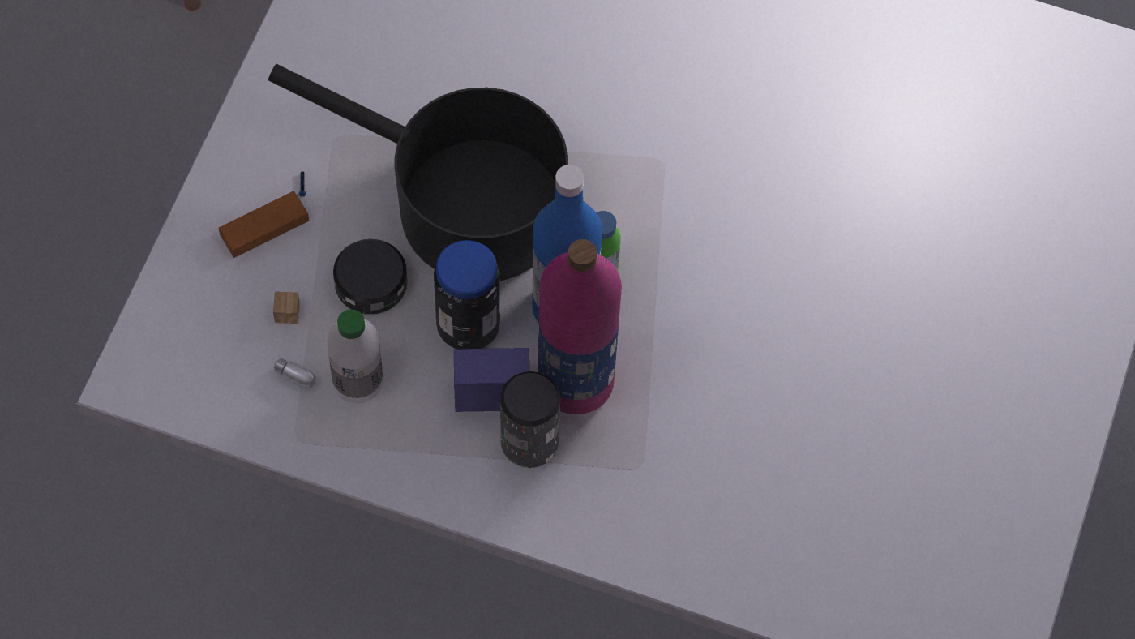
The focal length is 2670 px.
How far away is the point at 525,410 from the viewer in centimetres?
291.9

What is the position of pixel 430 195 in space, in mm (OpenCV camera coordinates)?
(-162, -147, 3173)

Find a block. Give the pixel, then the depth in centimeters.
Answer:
[263,224], 313.4 centimeters

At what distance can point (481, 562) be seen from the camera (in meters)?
3.956

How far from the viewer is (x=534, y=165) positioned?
319.4cm

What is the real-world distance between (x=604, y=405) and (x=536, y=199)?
0.278 metres

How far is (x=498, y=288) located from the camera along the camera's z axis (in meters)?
2.996

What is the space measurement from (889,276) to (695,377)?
267 millimetres

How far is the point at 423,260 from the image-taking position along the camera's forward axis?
3137mm

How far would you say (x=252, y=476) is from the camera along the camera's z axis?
401.1cm

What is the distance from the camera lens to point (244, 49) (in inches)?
171.25

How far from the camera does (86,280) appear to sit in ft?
13.631

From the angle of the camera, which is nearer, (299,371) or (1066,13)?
(299,371)

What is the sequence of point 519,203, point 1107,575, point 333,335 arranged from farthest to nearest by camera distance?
1. point 1107,575
2. point 519,203
3. point 333,335

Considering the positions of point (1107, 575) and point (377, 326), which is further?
point (1107, 575)

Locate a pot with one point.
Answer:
(463, 167)

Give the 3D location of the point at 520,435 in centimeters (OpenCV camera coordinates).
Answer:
(-5.2, 12.7, 294.2)

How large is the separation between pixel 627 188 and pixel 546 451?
37.4 cm

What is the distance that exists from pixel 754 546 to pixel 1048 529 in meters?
0.332
